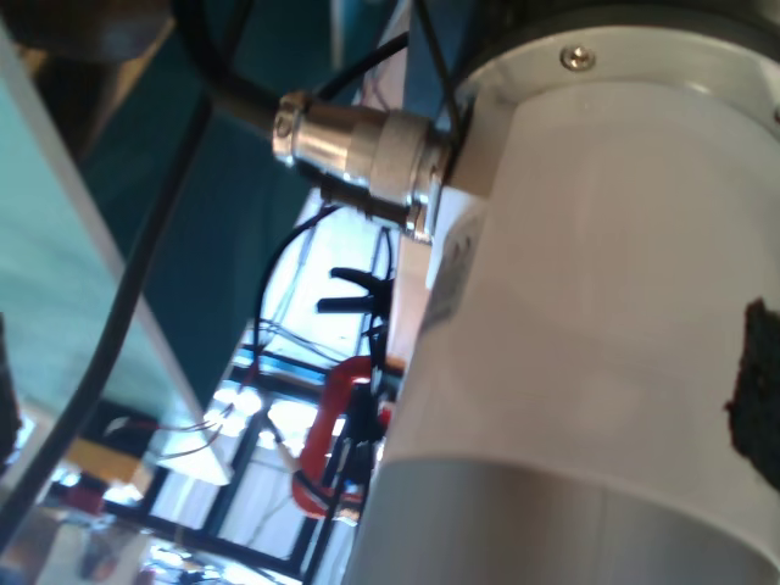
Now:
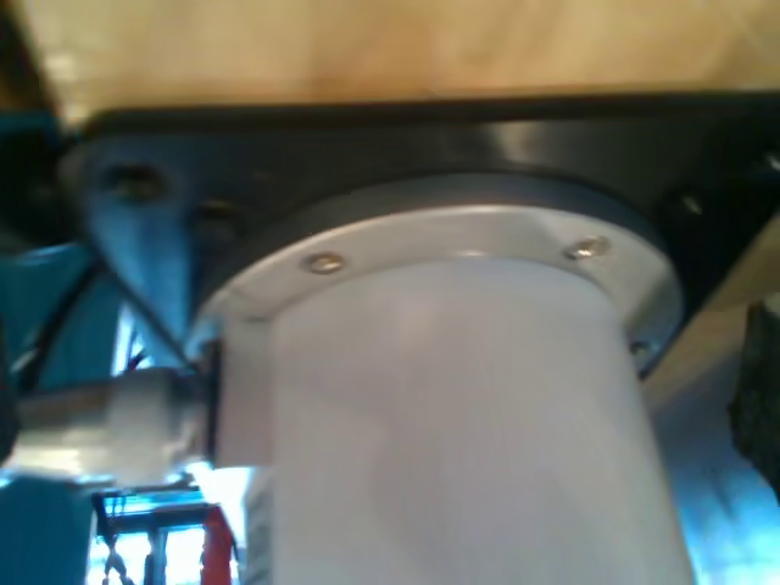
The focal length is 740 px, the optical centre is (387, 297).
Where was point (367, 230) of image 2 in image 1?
[620, 37]
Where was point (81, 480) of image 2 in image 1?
[343, 176]
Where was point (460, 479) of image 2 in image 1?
[625, 243]
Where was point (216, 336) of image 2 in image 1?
[467, 107]
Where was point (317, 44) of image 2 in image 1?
out of view
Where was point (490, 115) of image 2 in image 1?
out of view
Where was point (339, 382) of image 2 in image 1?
[553, 157]
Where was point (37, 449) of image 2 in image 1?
[324, 143]
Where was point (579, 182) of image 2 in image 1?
out of view
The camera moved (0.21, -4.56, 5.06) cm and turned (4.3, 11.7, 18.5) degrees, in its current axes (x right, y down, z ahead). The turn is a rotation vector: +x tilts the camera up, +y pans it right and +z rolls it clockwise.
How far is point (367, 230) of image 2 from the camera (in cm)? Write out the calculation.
Match in image 1: (620, 37)
Lens distortion: small
With the camera's turn undone = (620, 37) rotated by (-4.3, -11.7, -18.5) degrees = (381, 71)
Disparity in y = 71 - 230 = -159 px
Pixels from centre = 71 - 297 = -226 px
Depth = (focal length * move down - pixels from centre * move ahead) / disparity = (740 * (-4.56) - (-226) * 5.06) / (-159) = (-3374.4 - (-1143.56)) / (-159) = -2230.84 / (-159) = 14.0 cm
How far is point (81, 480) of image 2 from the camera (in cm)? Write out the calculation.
Match in image 1: (343, 176)
Lens distortion: small
With the camera's turn undone = (343, 176) rotated by (-4.3, -11.7, -18.5) degrees = (162, 274)
Disparity in y = 274 - 480 = -206 px
Pixels from centre = 274 - 297 = -23 px
Depth = (focal length * move down - pixels from centre * move ahead) / disparity = (740 * (-4.56) - (-23) * 5.06) / (-206) = (-3374.4 - (-116.38)) / (-206) = -3258.02 / (-206) = 15.8 cm
